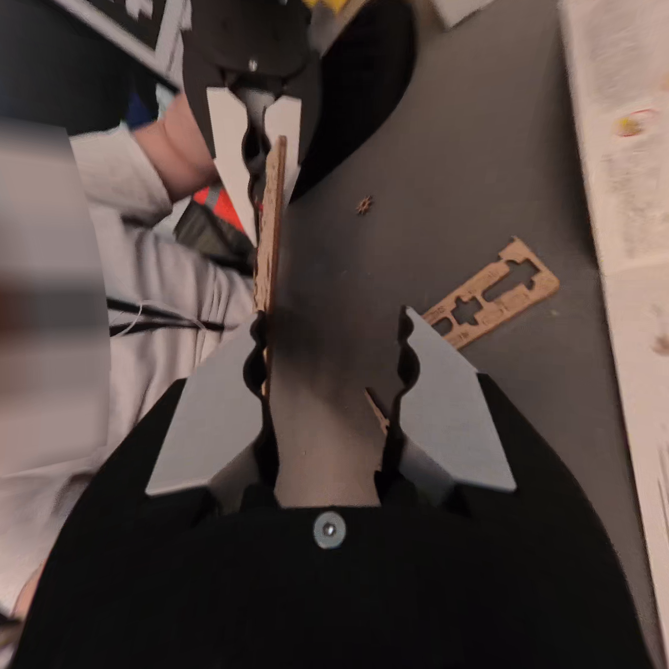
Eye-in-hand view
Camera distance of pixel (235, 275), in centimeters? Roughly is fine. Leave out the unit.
44
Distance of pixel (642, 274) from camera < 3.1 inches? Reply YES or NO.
NO.
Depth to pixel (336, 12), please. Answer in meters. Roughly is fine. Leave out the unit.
0.31
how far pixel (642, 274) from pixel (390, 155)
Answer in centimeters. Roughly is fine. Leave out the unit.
17
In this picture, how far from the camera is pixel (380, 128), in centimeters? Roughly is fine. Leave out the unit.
22
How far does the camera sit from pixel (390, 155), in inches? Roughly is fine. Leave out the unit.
8
